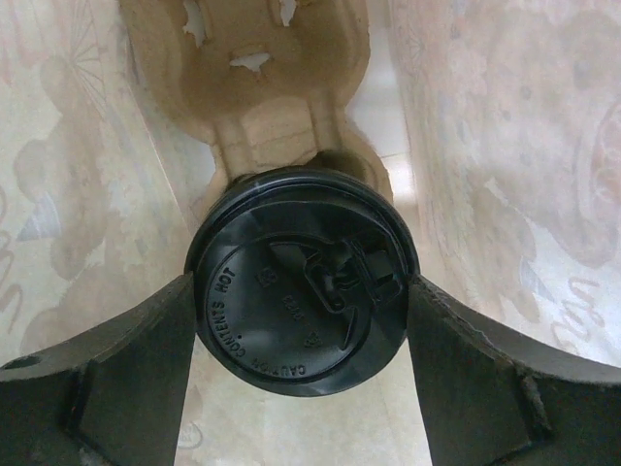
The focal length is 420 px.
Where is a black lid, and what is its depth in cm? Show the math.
Location: (301, 261)
Edges: (277, 393), (320, 169)
Span in the image = sqrt((320 - 277)^2 + (393 - 169)^2) = 228 px
Real span ≈ 8.1 cm
Distance from the camera = focal length * real span / span in the image = 420 * 8.1 / 228 = 14.9 cm
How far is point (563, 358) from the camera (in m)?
0.077
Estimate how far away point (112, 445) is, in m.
0.077
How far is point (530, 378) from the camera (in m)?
0.063
